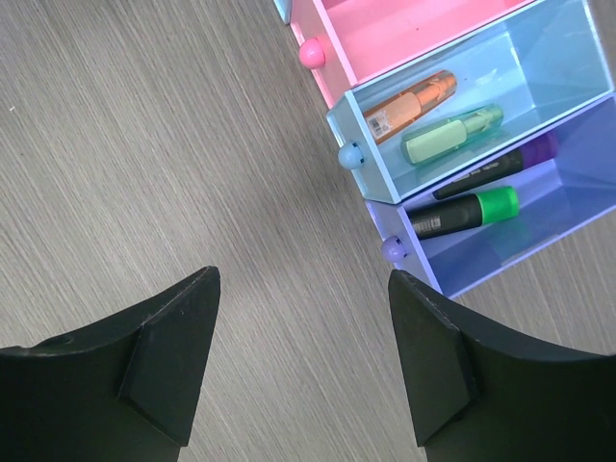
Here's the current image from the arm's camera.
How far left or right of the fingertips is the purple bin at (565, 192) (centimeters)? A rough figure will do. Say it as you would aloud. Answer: Right twenty-two centimetres.
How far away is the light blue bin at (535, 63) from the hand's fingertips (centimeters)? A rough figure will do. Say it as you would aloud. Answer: Twenty-seven centimetres.
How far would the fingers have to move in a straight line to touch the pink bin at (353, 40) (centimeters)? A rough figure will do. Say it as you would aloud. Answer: Twenty-two centimetres.
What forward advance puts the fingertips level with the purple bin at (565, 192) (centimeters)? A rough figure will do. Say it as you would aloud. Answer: Fourteen centimetres.
